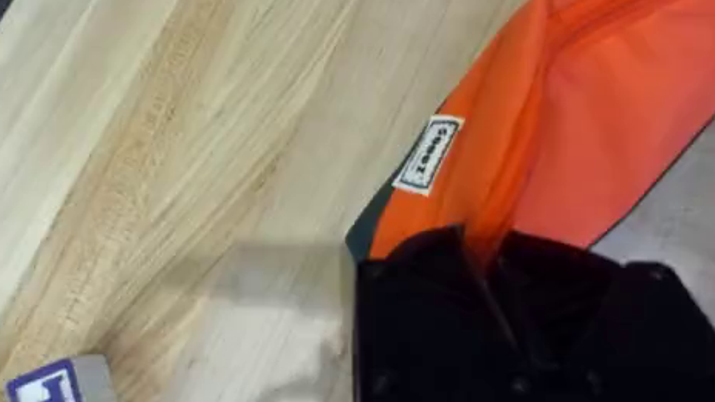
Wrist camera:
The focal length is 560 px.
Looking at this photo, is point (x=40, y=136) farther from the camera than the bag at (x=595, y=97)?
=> Yes
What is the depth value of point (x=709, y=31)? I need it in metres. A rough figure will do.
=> It's about 0.22 m away.
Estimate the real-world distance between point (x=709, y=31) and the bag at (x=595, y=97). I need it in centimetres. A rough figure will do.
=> Estimated: 5 cm.
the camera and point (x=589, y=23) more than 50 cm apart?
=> No
